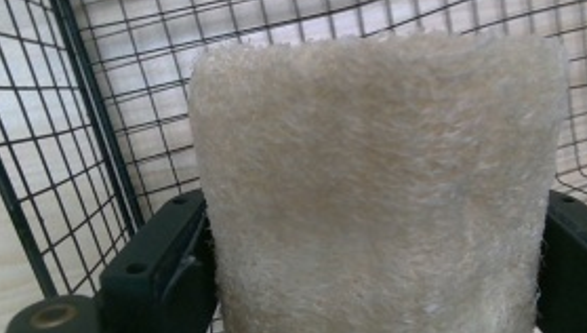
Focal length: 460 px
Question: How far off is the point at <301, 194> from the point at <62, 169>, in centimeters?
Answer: Approx. 15.0 cm

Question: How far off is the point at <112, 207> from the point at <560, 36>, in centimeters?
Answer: Approx. 21.1 cm

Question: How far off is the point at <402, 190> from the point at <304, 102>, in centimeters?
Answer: Approx. 1.8 cm

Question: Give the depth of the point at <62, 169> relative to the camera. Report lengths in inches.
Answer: Approx. 7.3 in

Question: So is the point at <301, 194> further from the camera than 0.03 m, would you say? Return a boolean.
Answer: True

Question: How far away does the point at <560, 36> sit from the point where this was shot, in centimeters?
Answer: Approx. 20.5 cm

